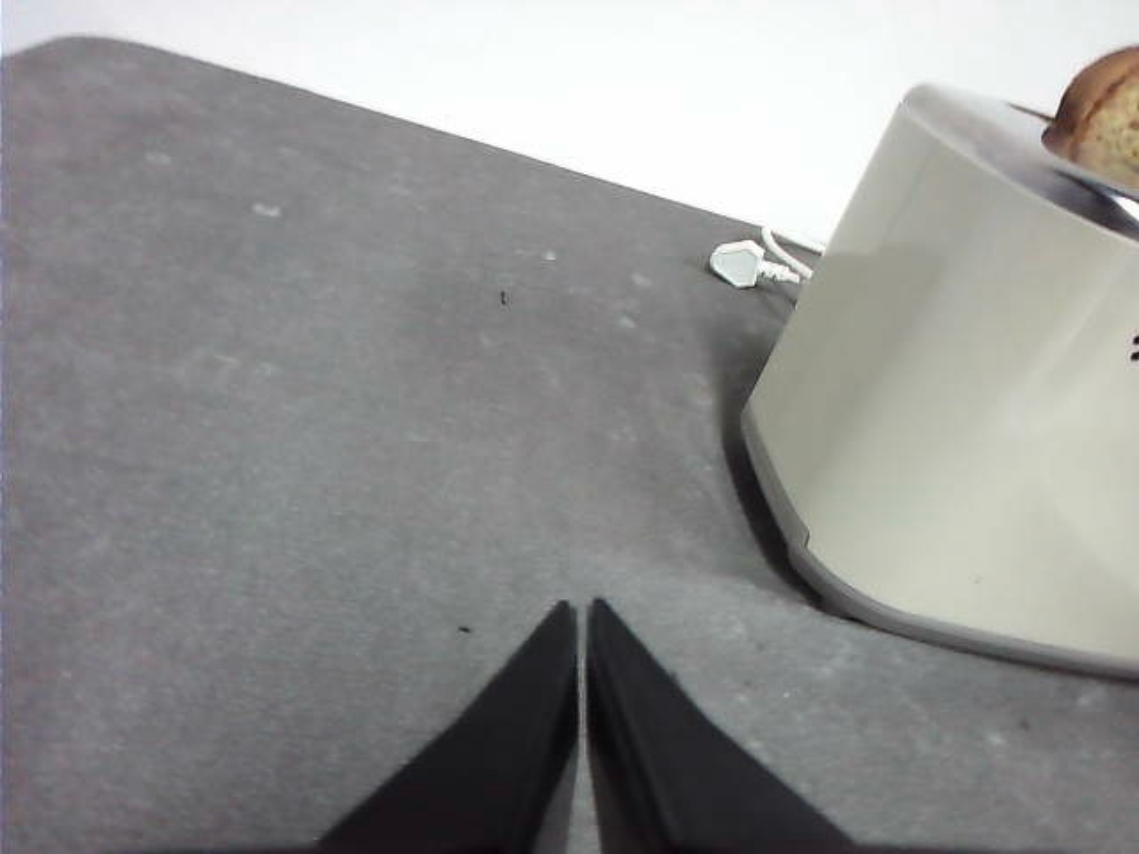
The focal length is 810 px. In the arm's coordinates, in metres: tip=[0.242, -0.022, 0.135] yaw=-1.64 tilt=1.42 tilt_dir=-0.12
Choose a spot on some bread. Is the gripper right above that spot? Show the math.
Bread: pixel (1093, 132)
Where the gripper would land: below the picture
Gap right in the picture ~ 0.174 m
Gap up in the picture ~ 0.226 m
Picture right, in the arm's axes = (cos(yaw), sin(yaw)) = (cos(-1.64), sin(-1.64)) = (-0.069, -0.998)
Picture up, in the arm's axes = (-sin(yaw), cos(yaw)) = (0.998, -0.069)
Move = gap right * picture right + gap up * picture up = 0.174 * (-0.069, -0.998) + 0.226 * (0.998, -0.069) = (0.214, -0.189) m
Target = tip + move = (0.242, -0.022) + (0.214, -0.189) = (0.456, -0.211) m
Length of the move = sqrt(0.214**2 + (-0.189)**2) = 0.286 m
Lined up (within 0.02 m)? 0.286 >= 0.02, so no
